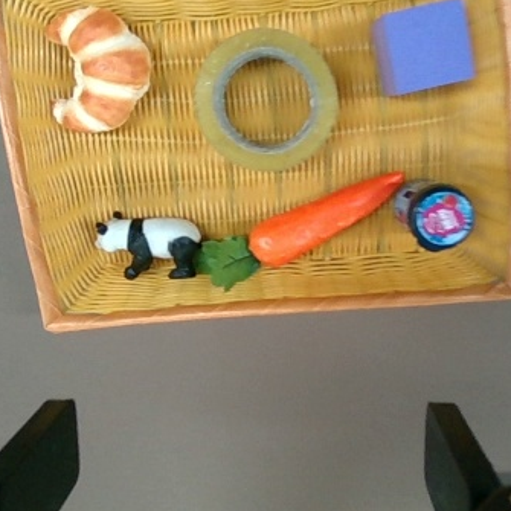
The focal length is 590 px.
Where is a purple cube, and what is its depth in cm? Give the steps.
Pixel: (424, 51)
Edge pixels: (415, 6), (433, 88)
Size in pixels = sqrt((433 - 415)^2 + (88 - 6)^2) = 84 px
Actual size: about 6.2 cm
Depth = focal length * actual size / size in pixels = 590 * 6.2 / 84 = 43.5 cm
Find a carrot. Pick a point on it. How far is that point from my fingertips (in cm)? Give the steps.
Where the fingertips would meet: at (251, 437), depth: about 16.4 cm
Carrot: at (286, 237), depth: about 49.4 cm
Ahead = object depth - fingertip depth = 49.4 - 16.4 = 33.0 cm
Right of the fingertips: about 0.8 cm
Down from the fingertips: about -4.3 cm
Total distance = sqrt(ahead^2 + right^2 + down^2) = sqrt(33.0^2 + 0.8^2 + (-4.3)^2) = 33.3 cm
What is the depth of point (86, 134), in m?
0.511
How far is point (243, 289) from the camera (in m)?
0.500
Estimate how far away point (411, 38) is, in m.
0.441
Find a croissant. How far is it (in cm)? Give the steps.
Pixel: (112, 61)
Edge pixels: (94, 8), (106, 129)
Size in pixels = sqrt((106 - 94)^2 + (129 - 8)^2) = 122 px
Actual size: about 9.5 cm
Depth = focal length * actual size / size in pixels = 590 * 9.5 / 122 = 45.9 cm
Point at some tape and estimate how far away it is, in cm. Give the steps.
Pixel: (258, 43)
Edge pixels: (266, 28), (266, 170)
Size in pixels = 170 - 28 = 142 px
Actual size: about 10.9 cm
Depth = focal length * actual size / size in pixels = 590 * 10.9 / 142 = 45.3 cm
